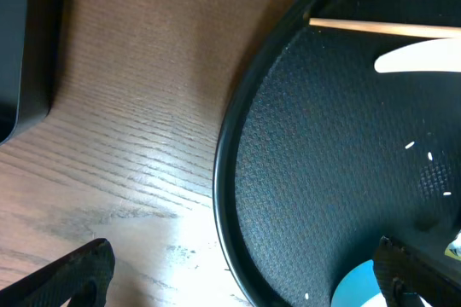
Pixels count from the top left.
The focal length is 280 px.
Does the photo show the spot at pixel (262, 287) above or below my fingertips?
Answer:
below
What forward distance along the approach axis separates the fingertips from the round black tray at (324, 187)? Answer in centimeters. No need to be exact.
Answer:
12
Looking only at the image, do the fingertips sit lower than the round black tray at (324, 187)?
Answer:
yes
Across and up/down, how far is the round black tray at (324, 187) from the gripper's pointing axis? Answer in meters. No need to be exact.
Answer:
right 0.07, down 0.05
